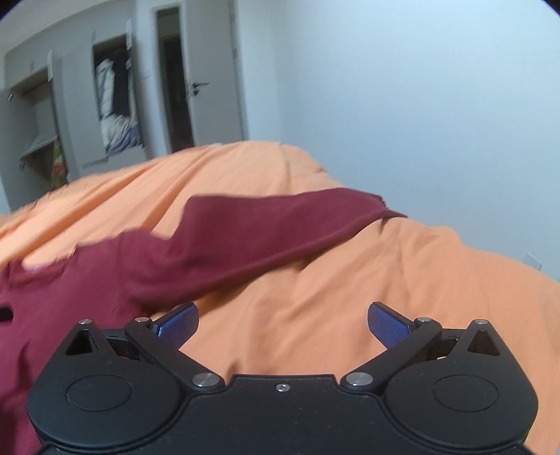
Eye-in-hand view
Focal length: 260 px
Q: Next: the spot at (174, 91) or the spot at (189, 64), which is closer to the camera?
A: spot at (189, 64)
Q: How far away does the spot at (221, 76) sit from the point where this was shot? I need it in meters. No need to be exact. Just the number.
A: 2.0
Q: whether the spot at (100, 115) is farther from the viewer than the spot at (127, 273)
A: yep
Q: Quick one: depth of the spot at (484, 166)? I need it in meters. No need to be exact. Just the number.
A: 0.9
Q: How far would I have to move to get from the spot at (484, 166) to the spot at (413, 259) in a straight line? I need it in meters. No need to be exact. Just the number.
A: 1.1
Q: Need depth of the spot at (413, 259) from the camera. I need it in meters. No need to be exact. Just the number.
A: 0.2
